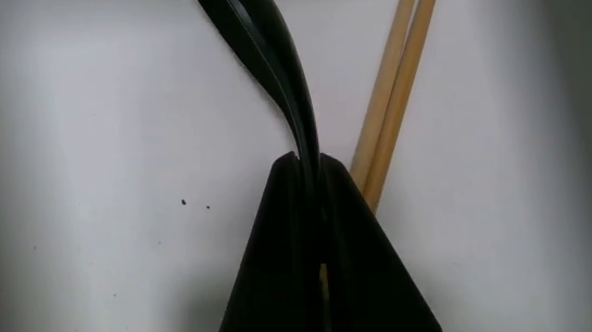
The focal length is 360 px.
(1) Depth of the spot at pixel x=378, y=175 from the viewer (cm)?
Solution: 14 centimeters from the camera.
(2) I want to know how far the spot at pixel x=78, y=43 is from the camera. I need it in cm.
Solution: It's 14 centimeters away.
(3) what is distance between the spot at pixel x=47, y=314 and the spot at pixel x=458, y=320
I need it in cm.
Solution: roughly 16 centimeters
